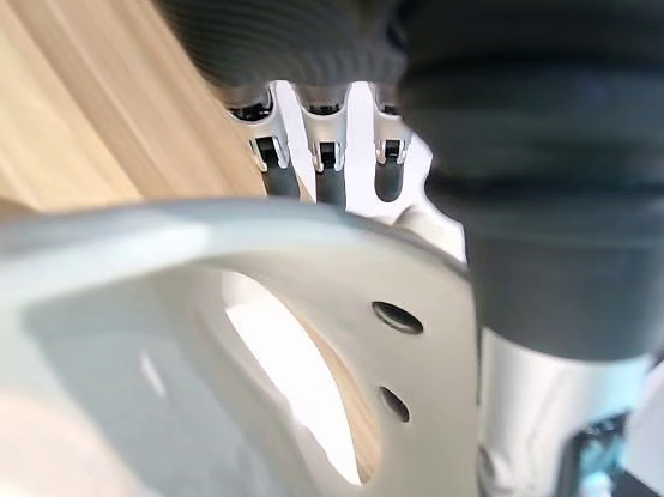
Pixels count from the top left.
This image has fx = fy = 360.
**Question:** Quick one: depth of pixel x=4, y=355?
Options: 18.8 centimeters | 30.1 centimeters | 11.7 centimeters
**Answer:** 11.7 centimeters

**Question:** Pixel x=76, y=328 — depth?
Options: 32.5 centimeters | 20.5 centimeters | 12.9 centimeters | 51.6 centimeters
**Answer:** 12.9 centimeters

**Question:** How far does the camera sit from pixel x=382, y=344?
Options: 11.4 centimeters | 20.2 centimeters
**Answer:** 11.4 centimeters

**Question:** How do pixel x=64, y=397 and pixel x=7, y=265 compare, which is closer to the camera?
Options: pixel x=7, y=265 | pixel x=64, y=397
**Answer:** pixel x=7, y=265

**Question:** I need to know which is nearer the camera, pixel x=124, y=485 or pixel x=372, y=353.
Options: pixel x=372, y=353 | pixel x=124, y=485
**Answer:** pixel x=124, y=485

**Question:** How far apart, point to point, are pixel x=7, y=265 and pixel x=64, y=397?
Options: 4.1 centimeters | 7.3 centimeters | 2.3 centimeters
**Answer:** 7.3 centimeters

